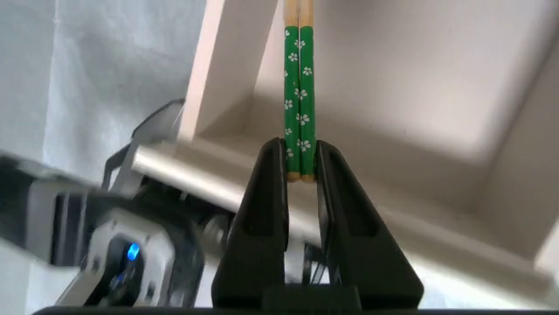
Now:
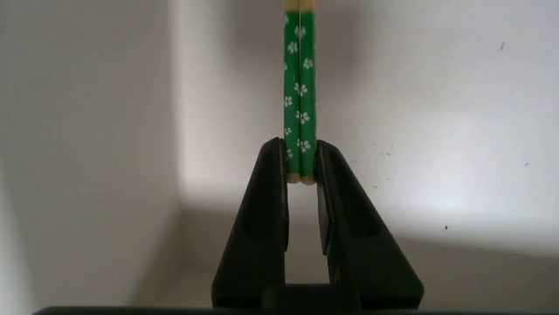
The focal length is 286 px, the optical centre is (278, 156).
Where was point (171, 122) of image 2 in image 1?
[263, 35]
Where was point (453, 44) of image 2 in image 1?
[423, 24]
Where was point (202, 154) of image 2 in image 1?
[271, 61]
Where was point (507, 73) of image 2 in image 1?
[447, 46]
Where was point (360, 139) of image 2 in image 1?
[363, 69]
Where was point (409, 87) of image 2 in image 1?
[396, 43]
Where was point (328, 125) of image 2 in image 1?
[348, 58]
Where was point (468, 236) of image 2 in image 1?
[413, 142]
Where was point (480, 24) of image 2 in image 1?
[437, 17]
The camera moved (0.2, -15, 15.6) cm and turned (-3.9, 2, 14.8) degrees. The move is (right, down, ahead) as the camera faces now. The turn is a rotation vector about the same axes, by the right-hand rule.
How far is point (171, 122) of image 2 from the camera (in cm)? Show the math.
Same point in image 1: (263, 35)
Lens distortion: small
Without the rotation = (263, 35) rotated by (3.9, -2, -14.8) degrees = (218, 20)
Shift in y = 20 − 122 = -102 px
Pixels from centre = 20 − 156 = -136 px
Depth = (focal length × move down − pixels from centre × move ahead) / shift = (286 × (-15) − (-136) × 15.6) / (-102) = (-4290 − (-2121.6)) / (-102) = -2168.4 / (-102) = 21.3 cm
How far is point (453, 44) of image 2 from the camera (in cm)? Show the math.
Same point in image 1: (423, 24)
Lens distortion: small
Without the rotation = (423, 24) rotated by (3.9, -2, -14.8) degrees = (374, -31)
Shift in x = 374 − 453 = -79 px
Pixels from centre = 374 − 278 = 96 px
Depth = (focal length × move right − pixels from centre × move ahead) / shift = (286 × 0.2 − 96 × 15.6) / (-79) = (57.2 − 1497.6) / (-79) = -1440.4 / (-79) = 18.2 cm
